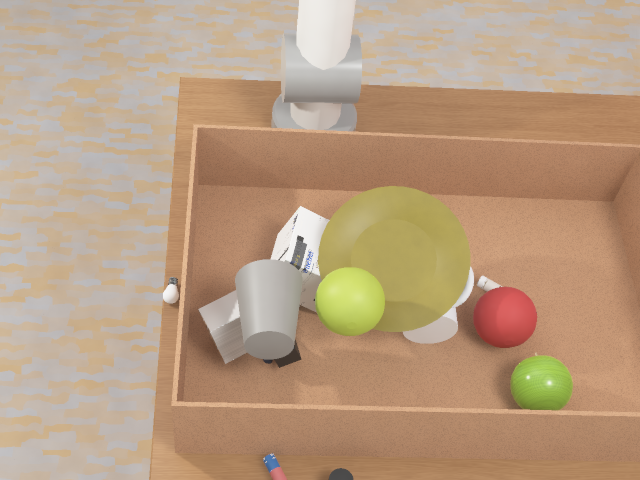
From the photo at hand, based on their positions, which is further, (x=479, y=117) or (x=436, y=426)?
(x=479, y=117)

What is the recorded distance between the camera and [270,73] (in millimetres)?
2483

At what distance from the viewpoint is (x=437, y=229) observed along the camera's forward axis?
1.20m

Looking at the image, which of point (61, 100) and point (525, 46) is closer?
point (61, 100)

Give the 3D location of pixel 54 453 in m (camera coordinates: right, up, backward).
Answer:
(-0.499, -0.402, -1.843)

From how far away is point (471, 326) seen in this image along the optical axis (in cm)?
125.8

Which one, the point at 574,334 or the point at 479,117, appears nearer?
the point at 574,334

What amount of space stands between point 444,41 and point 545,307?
57.54 inches

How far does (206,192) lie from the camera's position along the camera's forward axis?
4.427 ft

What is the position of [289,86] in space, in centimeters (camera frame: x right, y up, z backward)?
(-4.1, 20.4, -130.3)

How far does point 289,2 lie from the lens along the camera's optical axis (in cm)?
264.8

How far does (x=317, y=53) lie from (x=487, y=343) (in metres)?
0.43

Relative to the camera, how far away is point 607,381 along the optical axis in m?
1.23

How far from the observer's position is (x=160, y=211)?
7.210 ft

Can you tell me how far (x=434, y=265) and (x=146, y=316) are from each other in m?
0.99

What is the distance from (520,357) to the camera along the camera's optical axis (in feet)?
4.06

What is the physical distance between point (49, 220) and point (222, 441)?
3.909ft

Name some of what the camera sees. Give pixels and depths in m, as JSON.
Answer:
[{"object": "cube", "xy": [225, 326], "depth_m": 1.146}, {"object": "plate", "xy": [400, 252], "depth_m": 1.200}]
